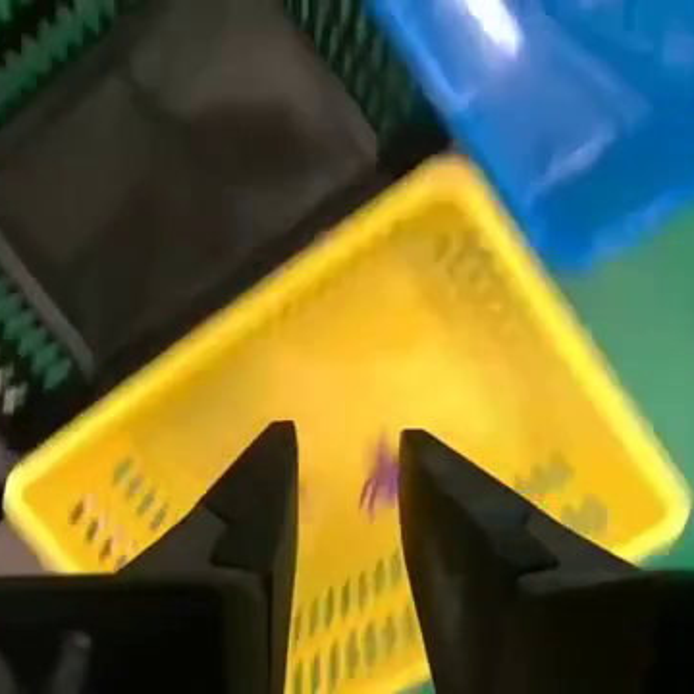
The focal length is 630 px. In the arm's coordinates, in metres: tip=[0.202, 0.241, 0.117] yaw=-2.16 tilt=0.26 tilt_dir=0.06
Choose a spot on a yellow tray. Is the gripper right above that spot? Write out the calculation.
Yellow tray: pixel (440, 330)
Spot straight below the gripper: (366, 358)
Gap right in the picture ≈ 0.024 m
Gap up in the picture ≈ 0.010 m
Picture right, in the arm's axes = (cos(yaw), sin(yaw)) = (cos(-2.16), sin(-2.16)) = (-0.556, -0.831)
Picture up, in the arm's axes = (-sin(yaw), cos(yaw)) = (0.831, -0.556)
Move = gap right × picture right + gap up × picture up = 0.024 × (-0.556, -0.831) + 0.010 × (0.831, -0.556) = (-0.005, -0.026) m
New position = tip + move = (0.202, 0.241) + (-0.005, -0.026) = (0.197, 0.215) m
Length of the move = √((-0.005)² + (-0.026)²) = 0.026 m
Lined up (within 0.02 m)? 0.026 ≥ 0.02, so no
